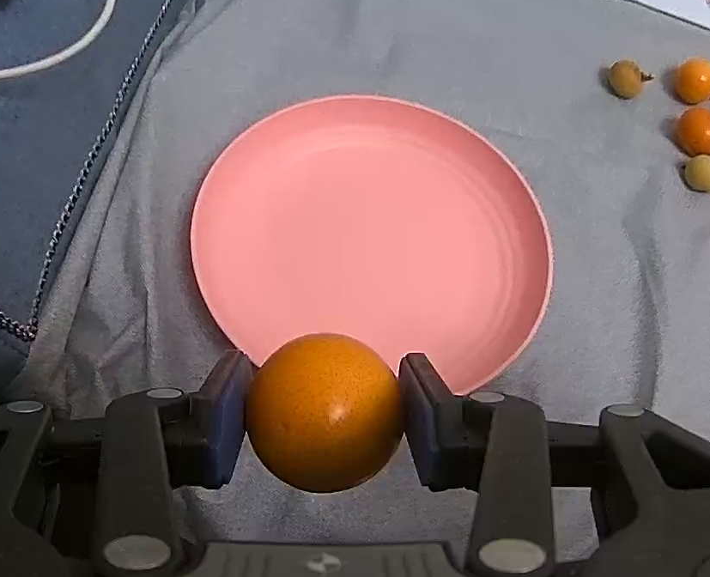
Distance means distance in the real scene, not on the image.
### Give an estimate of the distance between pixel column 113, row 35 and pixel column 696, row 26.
~20.3 in

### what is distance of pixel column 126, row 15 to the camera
Its depth is about 13.1 in.

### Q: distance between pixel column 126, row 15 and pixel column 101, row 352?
It comes to 7.7 in.

